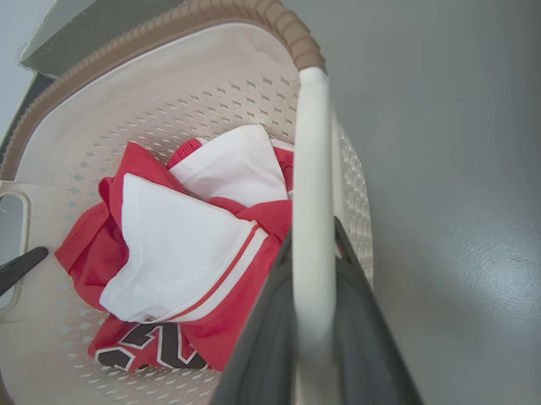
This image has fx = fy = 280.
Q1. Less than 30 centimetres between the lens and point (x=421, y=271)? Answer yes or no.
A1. Yes

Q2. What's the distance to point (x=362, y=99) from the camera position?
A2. 22.0 centimetres.

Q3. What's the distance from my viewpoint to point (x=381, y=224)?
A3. Estimated at 20.1 centimetres.

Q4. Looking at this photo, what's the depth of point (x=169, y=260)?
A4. Close to 21.1 centimetres.

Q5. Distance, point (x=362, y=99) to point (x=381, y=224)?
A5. Estimated: 10.5 centimetres.

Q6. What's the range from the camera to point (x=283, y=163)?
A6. I'd estimate 21.2 centimetres.

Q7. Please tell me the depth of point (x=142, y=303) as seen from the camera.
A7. It's 21.3 centimetres away.

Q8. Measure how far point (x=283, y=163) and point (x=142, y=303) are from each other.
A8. Somewhere around 14.6 centimetres.

